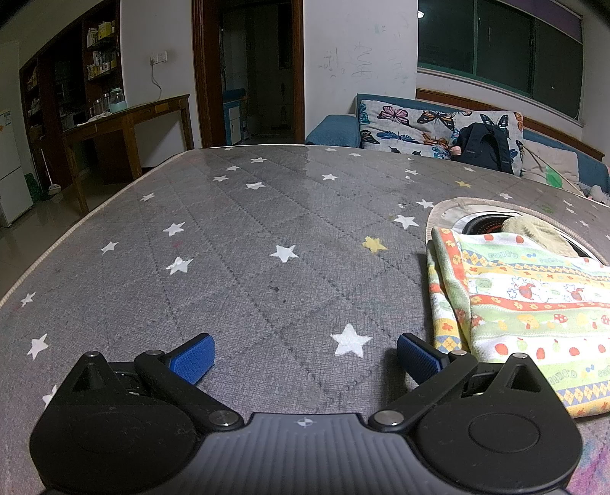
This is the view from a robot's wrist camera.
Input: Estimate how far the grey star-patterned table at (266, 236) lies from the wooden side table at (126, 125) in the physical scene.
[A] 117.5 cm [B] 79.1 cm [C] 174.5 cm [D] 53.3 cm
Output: C
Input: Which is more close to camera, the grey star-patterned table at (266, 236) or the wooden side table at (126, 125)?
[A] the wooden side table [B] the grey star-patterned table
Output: B
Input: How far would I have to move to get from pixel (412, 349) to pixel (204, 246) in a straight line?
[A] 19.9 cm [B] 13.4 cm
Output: A
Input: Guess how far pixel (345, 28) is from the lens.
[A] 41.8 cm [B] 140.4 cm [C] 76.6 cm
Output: B
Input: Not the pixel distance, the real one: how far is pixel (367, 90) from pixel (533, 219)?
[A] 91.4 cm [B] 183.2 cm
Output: B
